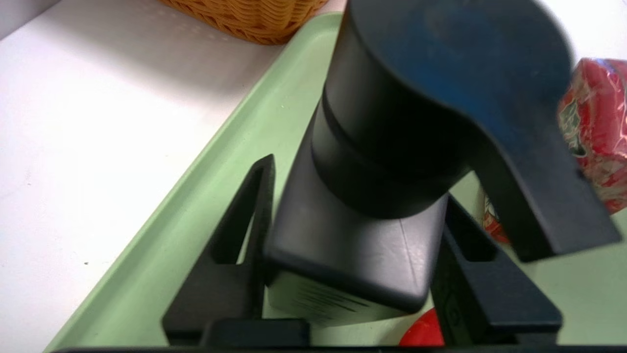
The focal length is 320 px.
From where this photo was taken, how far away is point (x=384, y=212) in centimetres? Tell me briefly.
It's roughly 6.7 centimeters from the lens.
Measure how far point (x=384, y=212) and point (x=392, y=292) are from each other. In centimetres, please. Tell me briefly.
About 1.6 centimeters apart.
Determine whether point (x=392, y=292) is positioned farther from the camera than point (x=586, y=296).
No
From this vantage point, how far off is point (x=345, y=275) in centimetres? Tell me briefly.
It's 6.4 centimeters away.
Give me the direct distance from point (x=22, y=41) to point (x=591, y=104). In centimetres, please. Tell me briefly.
Estimated: 31.5 centimeters.
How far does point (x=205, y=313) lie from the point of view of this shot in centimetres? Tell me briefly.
The camera is 7.4 centimeters from point (x=205, y=313).
